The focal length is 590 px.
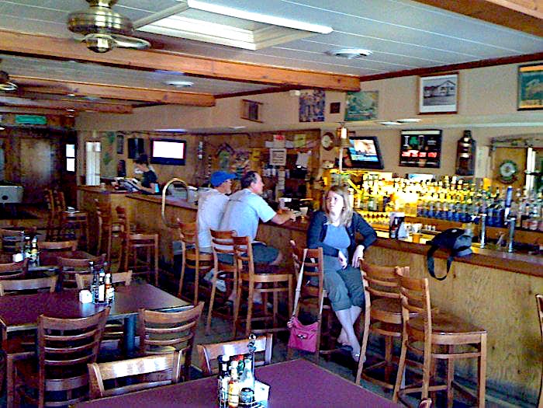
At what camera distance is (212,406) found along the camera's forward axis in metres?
2.31

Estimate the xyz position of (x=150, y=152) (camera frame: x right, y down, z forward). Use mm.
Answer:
(-2530, -1074, 12328)

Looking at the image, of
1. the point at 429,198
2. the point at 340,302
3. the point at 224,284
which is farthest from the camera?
the point at 429,198

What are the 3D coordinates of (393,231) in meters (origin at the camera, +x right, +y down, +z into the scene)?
(1.02, 0.23, 4.92)

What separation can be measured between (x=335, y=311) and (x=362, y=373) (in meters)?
0.52

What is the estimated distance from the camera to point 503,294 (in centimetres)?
408

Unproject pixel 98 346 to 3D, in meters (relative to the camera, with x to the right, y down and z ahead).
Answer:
(-1.02, 0.84, 3.46)

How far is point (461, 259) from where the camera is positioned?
13.9 ft

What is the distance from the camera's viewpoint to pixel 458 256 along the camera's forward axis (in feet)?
14.0

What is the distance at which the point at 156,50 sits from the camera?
5059 millimetres

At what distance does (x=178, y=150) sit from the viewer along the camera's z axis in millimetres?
11750

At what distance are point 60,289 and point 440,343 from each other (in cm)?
304

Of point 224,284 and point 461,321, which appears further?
point 224,284

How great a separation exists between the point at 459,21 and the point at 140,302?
2722 mm

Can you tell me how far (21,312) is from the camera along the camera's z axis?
3545 millimetres

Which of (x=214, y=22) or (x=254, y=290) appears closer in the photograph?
(x=214, y=22)

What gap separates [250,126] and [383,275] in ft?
15.1

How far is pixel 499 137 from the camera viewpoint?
21.4 ft

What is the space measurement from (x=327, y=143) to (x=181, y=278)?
2.90 m

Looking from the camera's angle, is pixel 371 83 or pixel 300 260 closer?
pixel 300 260

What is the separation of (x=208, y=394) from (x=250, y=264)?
2665 mm

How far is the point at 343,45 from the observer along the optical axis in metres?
4.56

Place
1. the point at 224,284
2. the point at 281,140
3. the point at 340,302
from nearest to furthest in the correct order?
the point at 340,302 < the point at 224,284 < the point at 281,140
